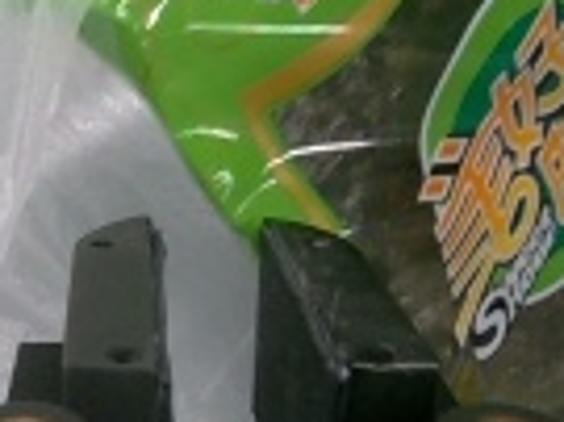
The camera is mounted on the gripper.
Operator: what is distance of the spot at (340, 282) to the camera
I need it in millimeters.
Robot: around 92 mm
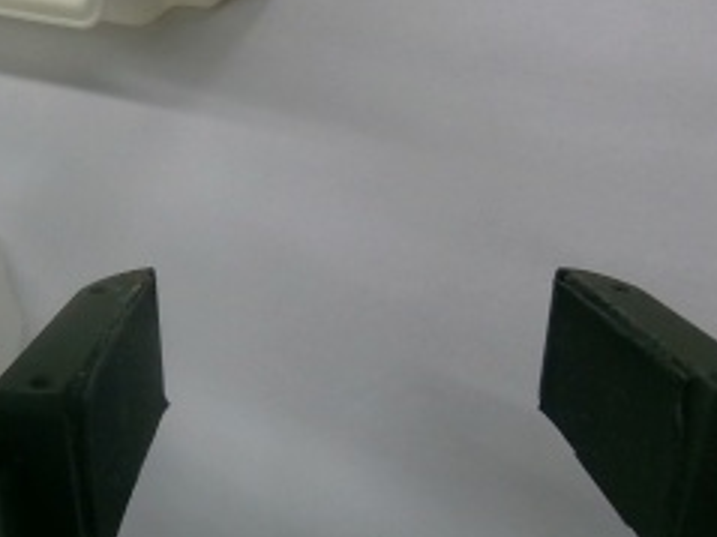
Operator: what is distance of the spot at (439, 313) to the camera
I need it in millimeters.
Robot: around 149 mm
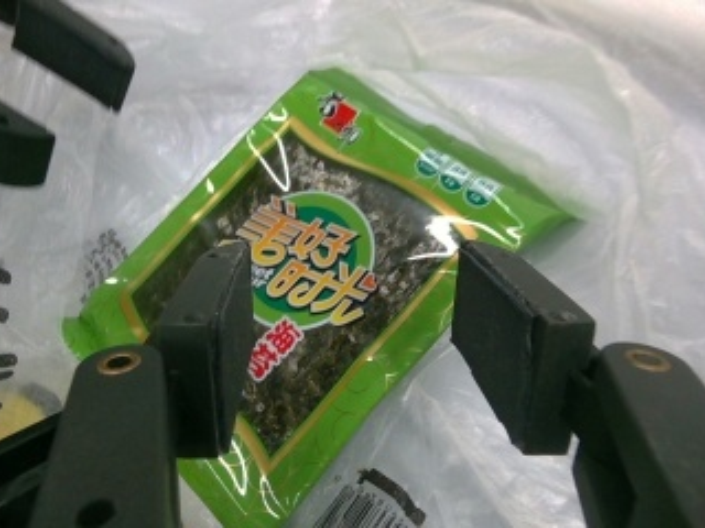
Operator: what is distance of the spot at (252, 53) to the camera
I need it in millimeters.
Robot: around 234 mm
